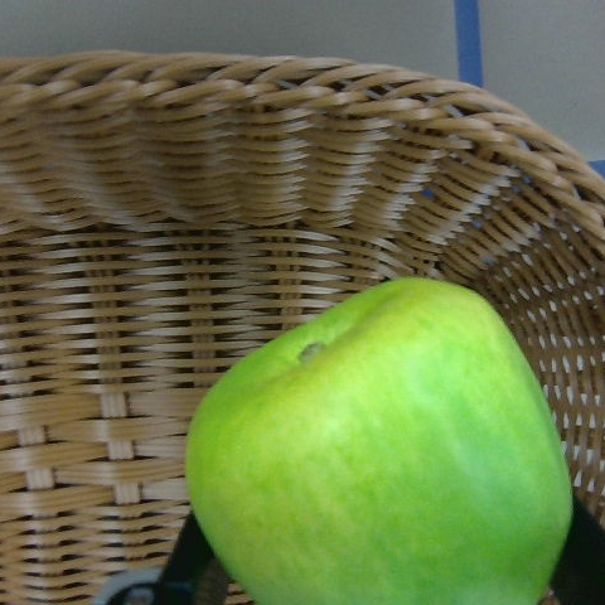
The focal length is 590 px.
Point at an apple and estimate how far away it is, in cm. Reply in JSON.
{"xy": [374, 460], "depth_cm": 11.6}
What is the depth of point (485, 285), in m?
0.23
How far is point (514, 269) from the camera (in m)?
0.22
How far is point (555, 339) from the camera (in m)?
0.22
